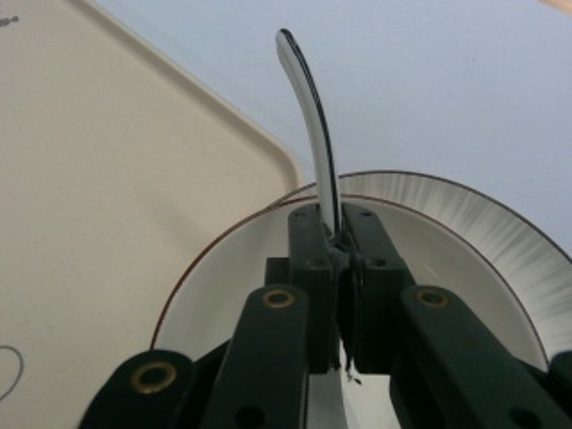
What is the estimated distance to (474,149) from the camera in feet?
0.757

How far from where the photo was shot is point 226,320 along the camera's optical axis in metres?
0.116

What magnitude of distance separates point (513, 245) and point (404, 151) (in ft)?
0.273

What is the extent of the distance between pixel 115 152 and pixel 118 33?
0.094m

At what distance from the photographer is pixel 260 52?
0.869ft

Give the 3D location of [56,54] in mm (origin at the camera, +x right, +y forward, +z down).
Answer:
(-152, 259, -106)

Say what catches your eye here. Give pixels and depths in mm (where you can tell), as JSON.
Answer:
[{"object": "bowl", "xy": [492, 242], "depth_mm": 180}, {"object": "white spoon", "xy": [311, 117]}, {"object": "tray", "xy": [52, 179], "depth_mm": 219}]

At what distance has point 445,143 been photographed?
0.233 m

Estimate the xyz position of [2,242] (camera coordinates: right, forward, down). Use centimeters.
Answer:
(-14.6, 20.3, 1.4)

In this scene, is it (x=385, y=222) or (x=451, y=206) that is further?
(x=451, y=206)

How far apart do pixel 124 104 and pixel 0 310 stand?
0.131 meters

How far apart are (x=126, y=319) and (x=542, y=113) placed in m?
0.271

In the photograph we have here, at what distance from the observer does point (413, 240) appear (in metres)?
0.130

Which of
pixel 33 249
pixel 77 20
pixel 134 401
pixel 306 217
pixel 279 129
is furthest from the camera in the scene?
pixel 77 20

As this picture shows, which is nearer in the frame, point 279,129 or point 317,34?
point 279,129

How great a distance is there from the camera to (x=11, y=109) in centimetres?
24.0

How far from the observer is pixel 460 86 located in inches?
9.92

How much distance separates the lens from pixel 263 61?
26.2 cm
